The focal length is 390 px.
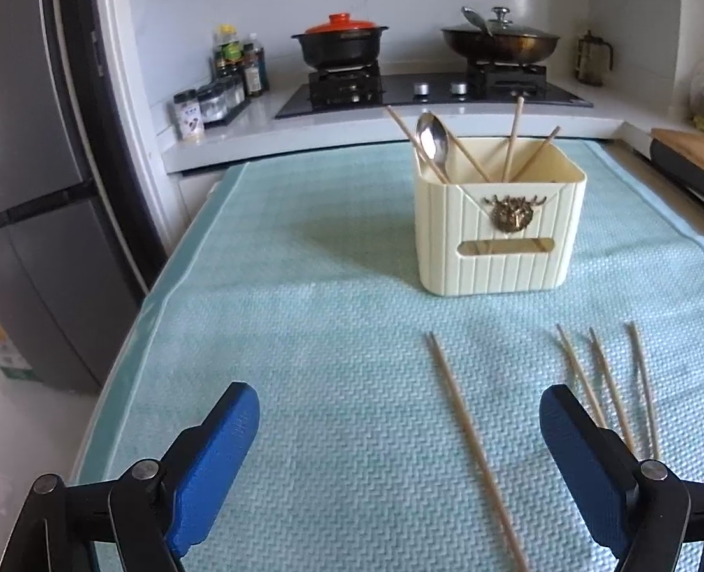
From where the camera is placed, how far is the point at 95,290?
3.039ft

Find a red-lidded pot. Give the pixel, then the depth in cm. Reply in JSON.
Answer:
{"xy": [340, 41], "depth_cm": 82.2}

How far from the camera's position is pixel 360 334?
1.219ft

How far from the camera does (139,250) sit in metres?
0.841

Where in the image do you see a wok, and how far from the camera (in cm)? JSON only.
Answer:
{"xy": [499, 41], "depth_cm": 74.9}

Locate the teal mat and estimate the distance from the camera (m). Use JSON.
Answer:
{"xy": [305, 369], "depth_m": 0.346}

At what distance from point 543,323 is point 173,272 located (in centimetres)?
45.5

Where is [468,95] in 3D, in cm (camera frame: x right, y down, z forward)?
(26.7, -45.5, 82.7)

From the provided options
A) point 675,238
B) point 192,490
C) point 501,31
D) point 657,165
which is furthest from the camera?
point 501,31

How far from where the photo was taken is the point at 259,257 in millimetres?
497

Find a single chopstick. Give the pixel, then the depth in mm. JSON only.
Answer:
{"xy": [477, 455], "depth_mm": 255}

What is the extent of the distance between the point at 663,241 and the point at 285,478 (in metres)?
0.539

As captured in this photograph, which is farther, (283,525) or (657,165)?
(657,165)

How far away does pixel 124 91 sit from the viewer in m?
0.612

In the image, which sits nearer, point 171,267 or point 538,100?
point 171,267

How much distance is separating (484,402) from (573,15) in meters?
1.392

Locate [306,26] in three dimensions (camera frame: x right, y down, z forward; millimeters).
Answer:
(-169, -831, 1066)

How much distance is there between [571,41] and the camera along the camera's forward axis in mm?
1024

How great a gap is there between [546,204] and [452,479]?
0.807 feet

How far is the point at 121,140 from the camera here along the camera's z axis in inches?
26.41

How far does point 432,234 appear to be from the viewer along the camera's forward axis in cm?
35.6

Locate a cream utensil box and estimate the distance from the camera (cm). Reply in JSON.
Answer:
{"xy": [499, 232], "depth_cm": 33.9}

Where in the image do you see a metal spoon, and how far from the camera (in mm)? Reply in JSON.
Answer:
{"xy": [434, 140], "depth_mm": 398}
